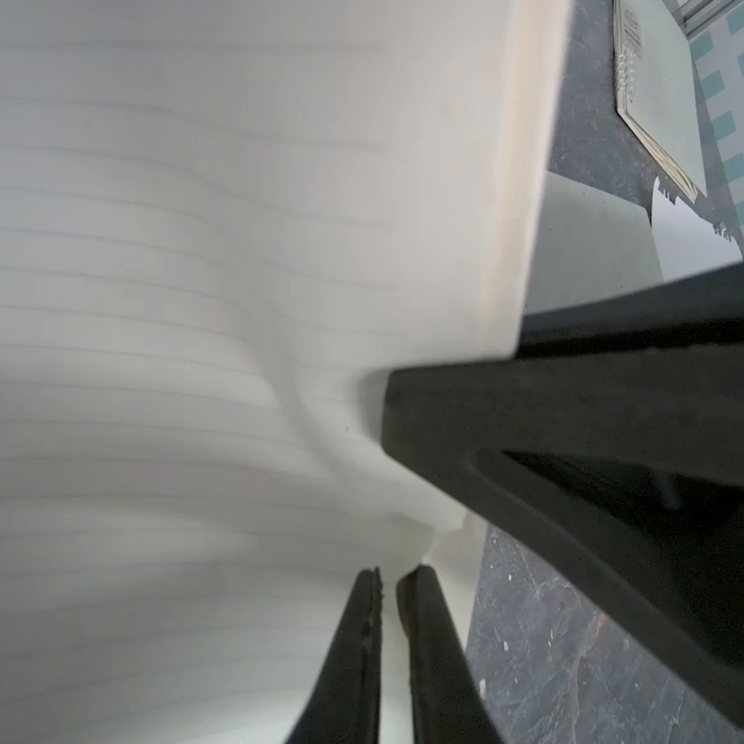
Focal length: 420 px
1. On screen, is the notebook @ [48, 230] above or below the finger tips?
above
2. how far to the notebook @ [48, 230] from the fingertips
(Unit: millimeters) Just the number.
115
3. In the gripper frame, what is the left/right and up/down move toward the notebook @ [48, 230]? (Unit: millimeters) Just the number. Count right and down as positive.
[-82, -69]
